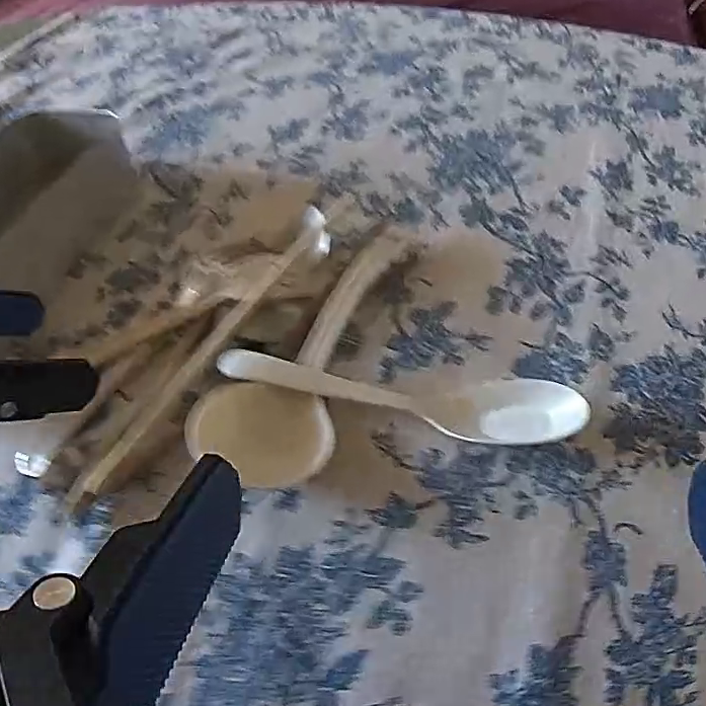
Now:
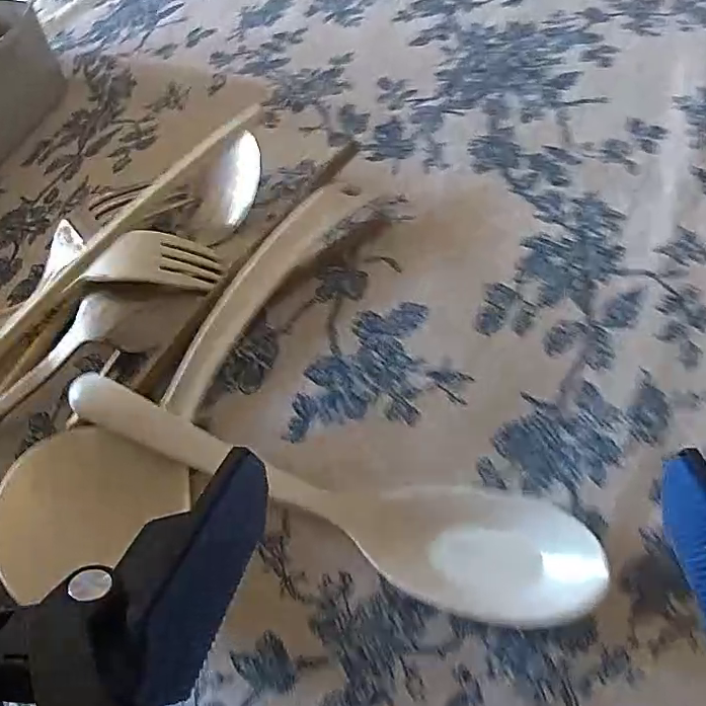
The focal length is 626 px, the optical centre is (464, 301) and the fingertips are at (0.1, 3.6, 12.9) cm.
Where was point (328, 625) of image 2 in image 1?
[429, 479]
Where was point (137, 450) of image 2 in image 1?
[283, 393]
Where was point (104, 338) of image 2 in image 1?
[236, 334]
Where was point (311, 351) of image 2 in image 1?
[386, 333]
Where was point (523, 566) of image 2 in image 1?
[539, 423]
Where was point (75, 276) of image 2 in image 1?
[207, 300]
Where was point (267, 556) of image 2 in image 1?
[382, 447]
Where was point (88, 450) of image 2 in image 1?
[249, 394]
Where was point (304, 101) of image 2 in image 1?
[341, 190]
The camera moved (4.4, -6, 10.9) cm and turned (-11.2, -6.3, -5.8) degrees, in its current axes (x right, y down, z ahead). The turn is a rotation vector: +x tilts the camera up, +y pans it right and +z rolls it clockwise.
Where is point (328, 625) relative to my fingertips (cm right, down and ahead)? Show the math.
Same point in image 1: (429, 479)
Lens distortion: too large to triangulate
Depth by eye ≈ 14.1 cm
Right of the camera ≈ -3.4 cm
Down from the camera ≈ 8.2 cm
From the fingertips = (right, down, depth) − fingertips = (-3.4, 8.2, 14.1) − (0.1, 3.6, 12.9) = (-3.5, 4.6, 1.2) cm
If I closed now, would that point be between the fingertips? no
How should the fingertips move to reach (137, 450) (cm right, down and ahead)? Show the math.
Same point in image 1: (283, 393)
Lens distortion: too large to triangulate
Depth by eye ≈ 15.6 cm
Right of the camera ≈ -9.2 cm
Down from the camera ≈ 4.2 cm
From the fingertips = (right, down, depth) − fingertips = (-9.2, 4.2, 15.6) − (0.1, 3.6, 12.9) = (-9.3, 0.6, 2.7) cm
If I closed now, would that point be between the fingertips? no
